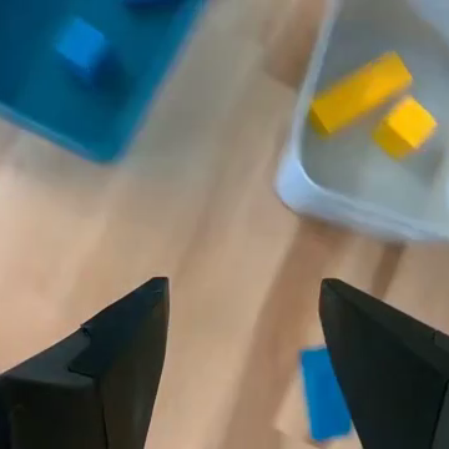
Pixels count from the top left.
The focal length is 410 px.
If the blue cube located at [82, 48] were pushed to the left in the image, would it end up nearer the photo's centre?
No.
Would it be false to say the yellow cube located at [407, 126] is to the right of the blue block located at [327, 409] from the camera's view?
No.
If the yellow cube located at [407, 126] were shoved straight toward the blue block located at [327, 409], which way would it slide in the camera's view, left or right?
Left.
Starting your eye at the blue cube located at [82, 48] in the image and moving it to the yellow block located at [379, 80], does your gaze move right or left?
Right.
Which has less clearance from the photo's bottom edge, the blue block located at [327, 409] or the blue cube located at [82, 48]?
The blue block.
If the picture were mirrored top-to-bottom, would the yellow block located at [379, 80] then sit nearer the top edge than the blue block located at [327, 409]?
No.
